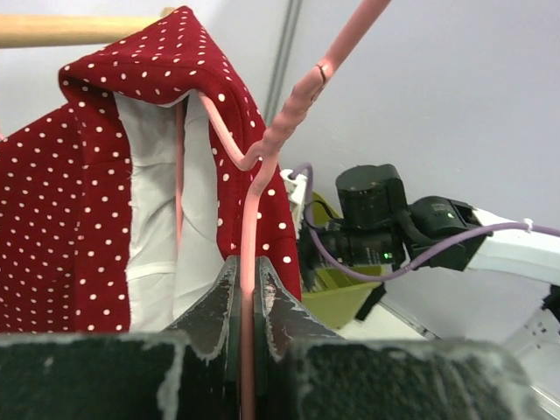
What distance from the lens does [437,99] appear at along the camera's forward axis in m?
0.835

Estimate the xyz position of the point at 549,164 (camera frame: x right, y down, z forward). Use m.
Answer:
(0.507, -0.087, 0.745)

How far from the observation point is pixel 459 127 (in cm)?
82.3

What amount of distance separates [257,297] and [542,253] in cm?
44.7

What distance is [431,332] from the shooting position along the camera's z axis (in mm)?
1003

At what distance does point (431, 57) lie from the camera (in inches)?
32.18

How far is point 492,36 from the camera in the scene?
2.433 feet

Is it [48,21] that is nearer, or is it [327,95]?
[48,21]

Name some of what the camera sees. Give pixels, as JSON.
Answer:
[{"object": "thin pink hanger", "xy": [268, 160]}]

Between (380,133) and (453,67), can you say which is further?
(380,133)

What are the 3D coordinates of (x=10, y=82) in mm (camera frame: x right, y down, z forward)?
(-434, -205, 573)

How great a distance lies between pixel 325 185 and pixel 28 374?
1069mm

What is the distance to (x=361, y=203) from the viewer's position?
0.412m

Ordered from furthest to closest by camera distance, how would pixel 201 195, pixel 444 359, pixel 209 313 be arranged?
pixel 201 195
pixel 209 313
pixel 444 359

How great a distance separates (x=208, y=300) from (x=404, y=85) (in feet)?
2.896

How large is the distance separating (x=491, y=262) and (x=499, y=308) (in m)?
0.542

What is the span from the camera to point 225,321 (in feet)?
0.263

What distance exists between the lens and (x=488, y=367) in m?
0.033
